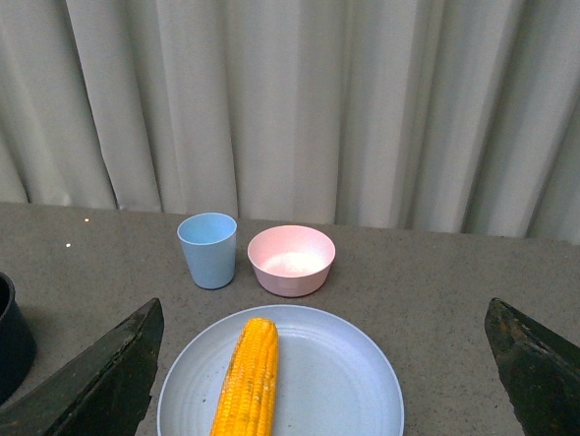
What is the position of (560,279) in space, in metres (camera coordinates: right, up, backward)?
(0.383, -0.086, -0.554)

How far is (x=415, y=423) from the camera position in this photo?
36.9 centimetres

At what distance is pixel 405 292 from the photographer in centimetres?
52.8

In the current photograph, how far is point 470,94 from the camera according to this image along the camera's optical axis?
560 mm

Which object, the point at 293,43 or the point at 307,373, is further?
the point at 293,43

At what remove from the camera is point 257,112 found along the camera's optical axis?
60.1 cm

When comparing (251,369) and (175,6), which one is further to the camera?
(175,6)

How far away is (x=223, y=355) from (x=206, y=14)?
0.44 metres

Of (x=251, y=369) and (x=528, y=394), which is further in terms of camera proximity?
(x=251, y=369)

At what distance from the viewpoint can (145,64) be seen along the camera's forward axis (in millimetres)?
594

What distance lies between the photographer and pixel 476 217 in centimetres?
68.6

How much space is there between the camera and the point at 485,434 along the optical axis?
1.180ft

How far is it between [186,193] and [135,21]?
0.27 metres

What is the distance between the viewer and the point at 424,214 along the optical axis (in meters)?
0.69

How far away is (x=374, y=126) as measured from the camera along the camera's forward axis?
0.60 meters

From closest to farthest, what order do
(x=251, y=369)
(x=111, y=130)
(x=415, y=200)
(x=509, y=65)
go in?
1. (x=251, y=369)
2. (x=509, y=65)
3. (x=111, y=130)
4. (x=415, y=200)

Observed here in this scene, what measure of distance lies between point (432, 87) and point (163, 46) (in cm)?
39.7

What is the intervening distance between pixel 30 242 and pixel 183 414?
44.8 cm

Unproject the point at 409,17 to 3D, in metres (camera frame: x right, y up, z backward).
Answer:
(0.155, 0.261, -0.509)

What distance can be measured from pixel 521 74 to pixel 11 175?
877 mm

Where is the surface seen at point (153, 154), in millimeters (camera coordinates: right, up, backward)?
(-236, 111, -673)

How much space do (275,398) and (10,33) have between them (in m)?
0.62

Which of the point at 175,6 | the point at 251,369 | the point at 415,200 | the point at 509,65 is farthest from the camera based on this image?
the point at 415,200
